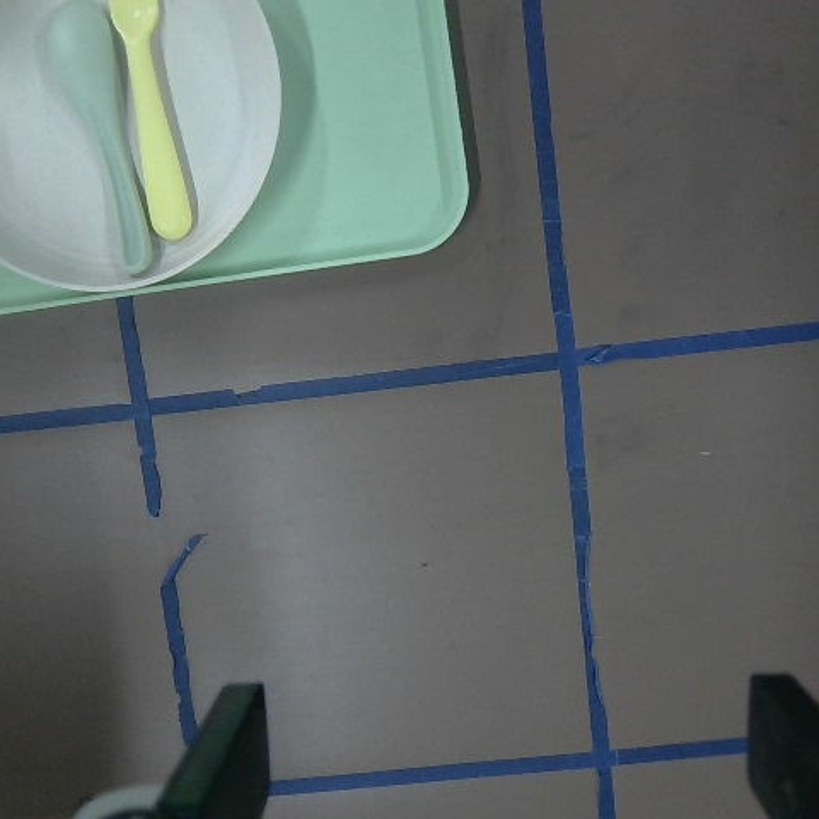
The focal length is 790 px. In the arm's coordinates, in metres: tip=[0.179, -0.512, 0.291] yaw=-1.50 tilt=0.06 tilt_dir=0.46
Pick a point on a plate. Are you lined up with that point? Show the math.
Plate: pixel (9, 162)
Spot straight below the gripper: (481, 486)
Error right in the image ≈ -0.255 m
Error up in the image ≈ 0.189 m
Image right, in the arm's axes = (cos(yaw), sin(yaw)) = (cos(-1.50), sin(-1.50)) = (0.071, -0.997)
Image up, in the arm's axes = (-sin(yaw), cos(yaw)) = (0.997, 0.071)
Move = error right × image right + error up × image up = -0.255 × (0.071, -0.997) + 0.189 × (0.997, 0.071) = (0.170, 0.268) m
New position = tip + move = (0.179, -0.512) + (0.170, 0.268) = (0.349, -0.244) m
Distance to move = √(0.170² + 0.268²) = 0.317 m
Lined up (within 0.02 m)? 0.317 ≥ 0.02, so no
